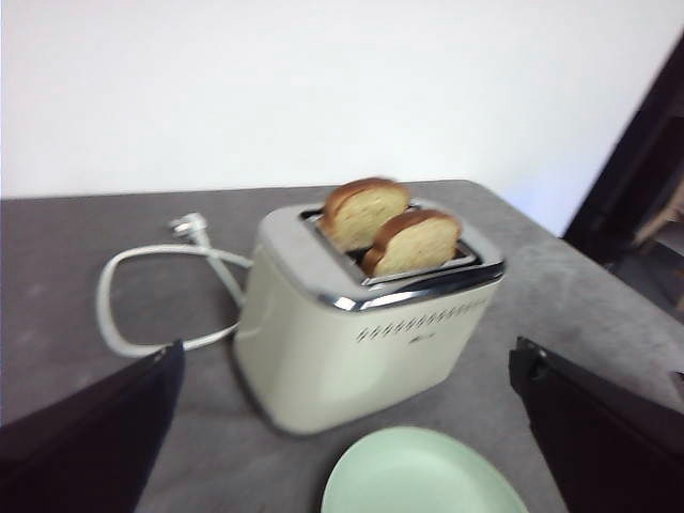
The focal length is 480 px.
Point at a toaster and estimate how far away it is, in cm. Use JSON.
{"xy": [353, 332], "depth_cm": 40.0}
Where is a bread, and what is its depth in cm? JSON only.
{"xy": [417, 241], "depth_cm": 43.8}
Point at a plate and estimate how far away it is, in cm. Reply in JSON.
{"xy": [422, 475], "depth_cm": 47.0}
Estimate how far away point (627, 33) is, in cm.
122.2
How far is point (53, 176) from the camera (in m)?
0.685
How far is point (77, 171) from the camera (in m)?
0.698
